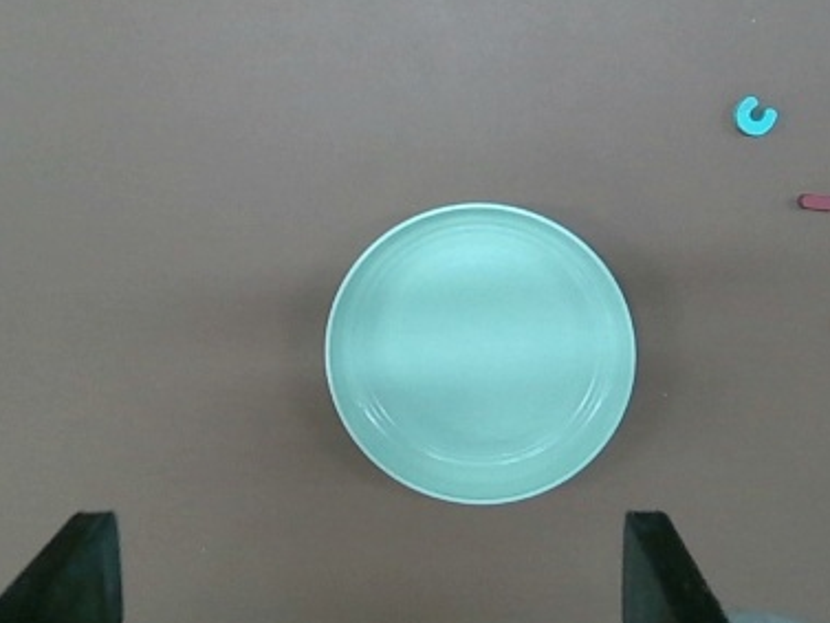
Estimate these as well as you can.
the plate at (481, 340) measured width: 19.6 centimeters
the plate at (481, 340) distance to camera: 56.1 centimeters
